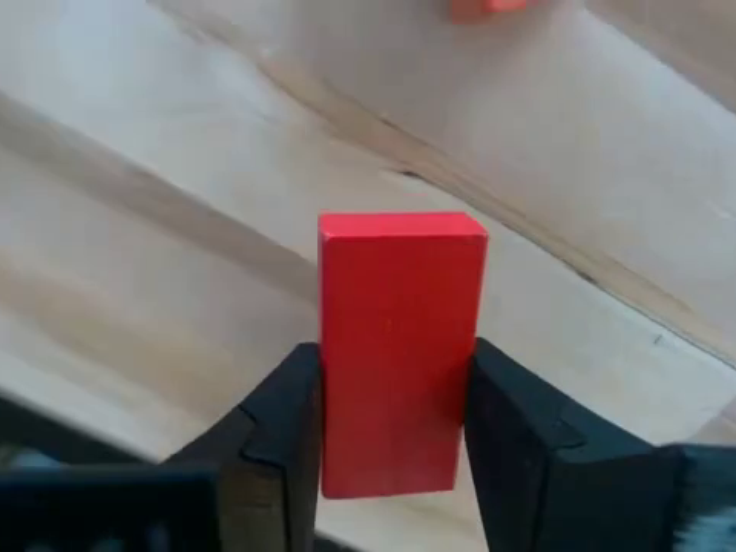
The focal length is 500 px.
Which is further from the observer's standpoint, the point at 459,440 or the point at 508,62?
the point at 508,62

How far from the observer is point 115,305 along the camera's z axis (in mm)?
148

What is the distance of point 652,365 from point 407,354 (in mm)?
104

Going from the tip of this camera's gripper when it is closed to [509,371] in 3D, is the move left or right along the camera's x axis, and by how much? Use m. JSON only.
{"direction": "right", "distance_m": 0.021}

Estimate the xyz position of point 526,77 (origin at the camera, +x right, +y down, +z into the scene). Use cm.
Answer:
(3.9, -4.9, 12.4)

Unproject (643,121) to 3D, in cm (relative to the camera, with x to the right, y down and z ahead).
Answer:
(6.9, -3.9, 12.8)

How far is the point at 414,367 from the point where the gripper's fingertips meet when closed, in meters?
0.02

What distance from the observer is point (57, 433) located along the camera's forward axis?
16.7cm

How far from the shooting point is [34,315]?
5.86 inches

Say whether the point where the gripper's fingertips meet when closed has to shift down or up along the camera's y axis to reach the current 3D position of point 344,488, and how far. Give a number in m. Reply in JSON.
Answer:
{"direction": "down", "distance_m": 0.025}

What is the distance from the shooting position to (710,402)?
6.42 inches

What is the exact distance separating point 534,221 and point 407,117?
4.5 cm

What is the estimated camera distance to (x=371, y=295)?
0.09m

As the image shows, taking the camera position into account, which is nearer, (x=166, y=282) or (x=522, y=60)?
(x=522, y=60)

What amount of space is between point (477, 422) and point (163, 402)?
11.6 centimetres

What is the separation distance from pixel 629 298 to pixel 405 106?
86 mm

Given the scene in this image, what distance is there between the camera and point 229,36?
119mm

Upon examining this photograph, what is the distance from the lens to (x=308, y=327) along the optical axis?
5.95 inches

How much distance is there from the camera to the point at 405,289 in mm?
89

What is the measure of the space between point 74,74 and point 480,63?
102mm

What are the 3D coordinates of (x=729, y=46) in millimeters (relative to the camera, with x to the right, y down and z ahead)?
(85, -54, 122)

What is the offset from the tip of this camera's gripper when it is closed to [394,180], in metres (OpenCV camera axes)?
(0.003, -0.044, 0.024)

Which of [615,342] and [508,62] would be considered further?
[615,342]

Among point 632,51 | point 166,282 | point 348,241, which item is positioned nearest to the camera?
point 348,241

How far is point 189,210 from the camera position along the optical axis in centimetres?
13.6

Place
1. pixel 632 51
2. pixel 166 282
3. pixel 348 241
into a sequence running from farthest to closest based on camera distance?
pixel 166 282 > pixel 632 51 > pixel 348 241

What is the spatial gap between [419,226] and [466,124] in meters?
0.05
